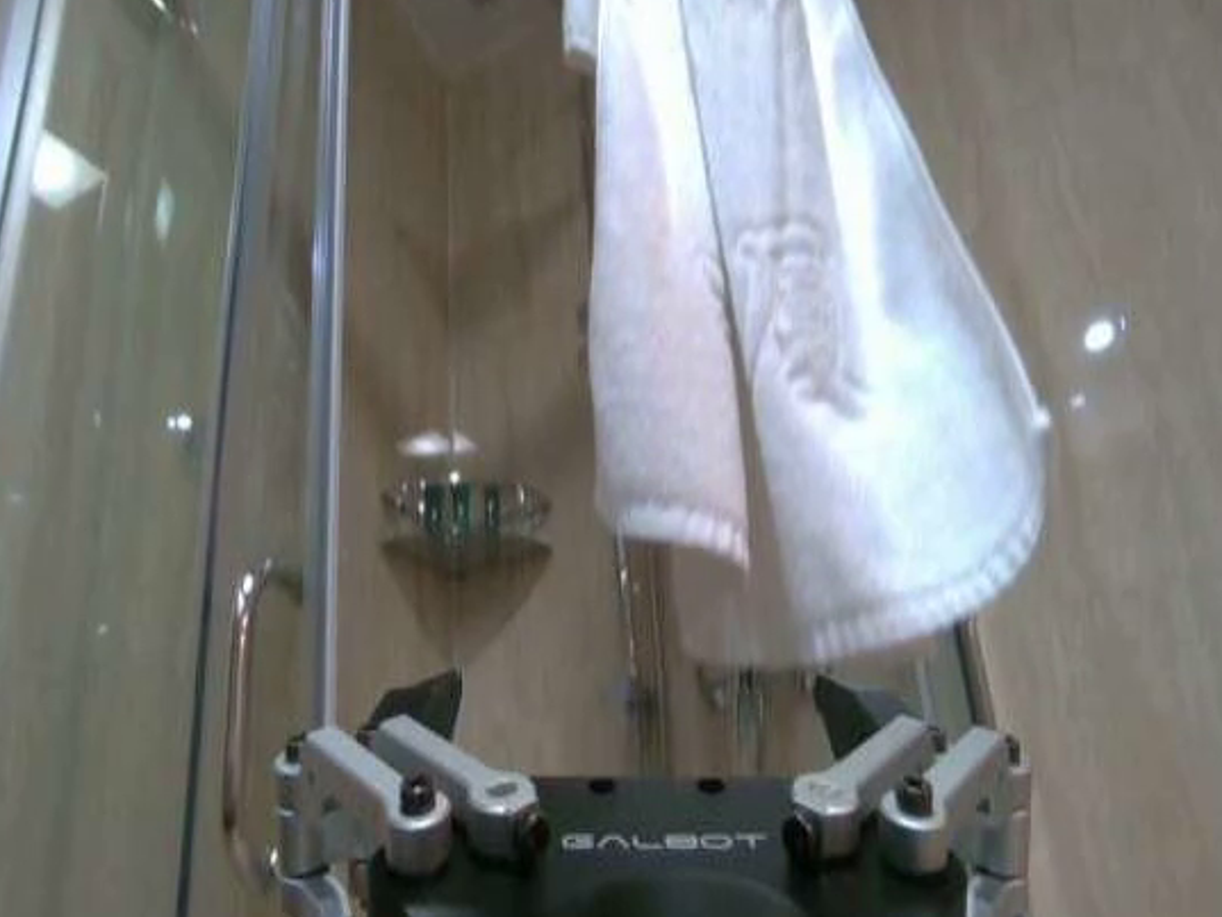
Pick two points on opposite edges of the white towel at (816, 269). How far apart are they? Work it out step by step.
Physical span ≈ 22.9 cm
Opposite edges: (593, 286), (969, 259)
Apparent span = √((969 - 593)² + (286 - 259)²) = 377 px
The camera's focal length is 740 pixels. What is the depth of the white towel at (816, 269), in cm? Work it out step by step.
Distance = focal length · physical span / apparent span = 740 · 22.9 / 377 = 44.9 cm
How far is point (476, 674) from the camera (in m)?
1.290
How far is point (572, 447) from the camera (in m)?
1.295
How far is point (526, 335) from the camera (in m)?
1.383
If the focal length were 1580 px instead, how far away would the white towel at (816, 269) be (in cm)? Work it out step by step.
Distance = focal length · physical span / apparent span = 1580 · 22.9 / 377 = 96.0 cm
